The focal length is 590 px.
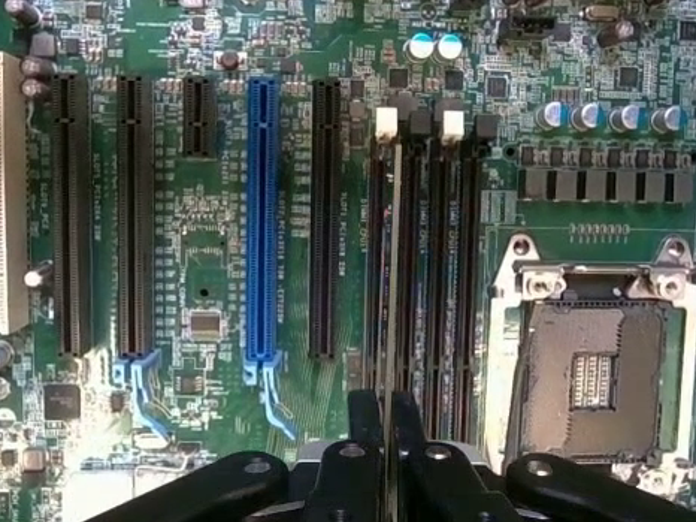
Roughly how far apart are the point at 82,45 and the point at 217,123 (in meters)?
0.05

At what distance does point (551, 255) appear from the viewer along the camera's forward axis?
0.668 feet

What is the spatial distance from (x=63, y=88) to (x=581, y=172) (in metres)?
0.17

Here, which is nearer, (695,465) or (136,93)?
(136,93)

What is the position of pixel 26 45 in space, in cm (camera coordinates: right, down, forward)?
(-10.3, -6.9, 18.2)

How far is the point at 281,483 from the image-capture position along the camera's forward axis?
3.99 inches

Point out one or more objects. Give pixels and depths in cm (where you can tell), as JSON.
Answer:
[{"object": "ram", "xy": [390, 368]}, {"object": "empty CPU socket", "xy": [592, 374], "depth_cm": 20.9}]

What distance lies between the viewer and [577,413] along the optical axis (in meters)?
0.21

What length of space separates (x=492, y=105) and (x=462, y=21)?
29 millimetres

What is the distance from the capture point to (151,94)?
0.589 ft

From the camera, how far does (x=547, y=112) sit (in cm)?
18.9

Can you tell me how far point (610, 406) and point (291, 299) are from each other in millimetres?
119

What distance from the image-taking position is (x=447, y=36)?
184 mm

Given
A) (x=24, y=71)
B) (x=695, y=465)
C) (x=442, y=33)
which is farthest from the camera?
(x=695, y=465)

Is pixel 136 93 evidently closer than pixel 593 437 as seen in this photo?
Yes

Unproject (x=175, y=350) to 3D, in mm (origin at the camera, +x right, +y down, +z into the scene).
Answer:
(-58, 30, 198)

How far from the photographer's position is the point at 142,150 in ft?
0.59

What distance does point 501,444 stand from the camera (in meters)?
0.21
